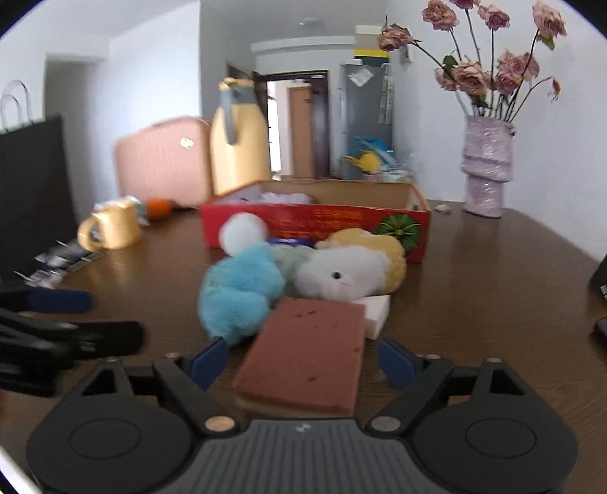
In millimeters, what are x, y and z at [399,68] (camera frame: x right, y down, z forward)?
(905, -1935, 2056)

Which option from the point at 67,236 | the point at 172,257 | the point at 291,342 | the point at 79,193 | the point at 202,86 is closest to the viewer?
the point at 291,342

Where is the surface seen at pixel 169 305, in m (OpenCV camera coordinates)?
(-0.149, 0.036, 0.285)

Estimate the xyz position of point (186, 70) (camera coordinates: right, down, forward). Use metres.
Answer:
(-1.237, -2.113, 2.212)

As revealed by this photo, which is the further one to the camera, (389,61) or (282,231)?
(389,61)

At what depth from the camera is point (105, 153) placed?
8.756 ft

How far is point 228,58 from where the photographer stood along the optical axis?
9.316 feet

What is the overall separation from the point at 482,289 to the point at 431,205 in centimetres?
42.7

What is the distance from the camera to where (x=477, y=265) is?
34.1 cm

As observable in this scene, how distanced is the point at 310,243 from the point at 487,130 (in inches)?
19.83

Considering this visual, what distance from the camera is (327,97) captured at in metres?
4.100

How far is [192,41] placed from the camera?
6.718 ft

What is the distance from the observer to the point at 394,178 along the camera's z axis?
200.6 cm

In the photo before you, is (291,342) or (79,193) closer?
(291,342)

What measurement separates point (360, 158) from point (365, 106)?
66.3cm

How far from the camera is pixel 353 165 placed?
9.577 feet

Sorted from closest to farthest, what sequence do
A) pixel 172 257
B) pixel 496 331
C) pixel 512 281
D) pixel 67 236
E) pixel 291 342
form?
1. pixel 291 342
2. pixel 496 331
3. pixel 512 281
4. pixel 172 257
5. pixel 67 236

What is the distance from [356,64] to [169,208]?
2.960 metres

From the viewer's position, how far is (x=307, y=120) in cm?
456.5

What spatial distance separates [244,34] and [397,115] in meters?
2.789

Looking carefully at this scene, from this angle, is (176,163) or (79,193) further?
(79,193)

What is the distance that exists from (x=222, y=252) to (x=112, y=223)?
0.855 feet

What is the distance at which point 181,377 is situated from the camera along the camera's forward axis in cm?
8.0
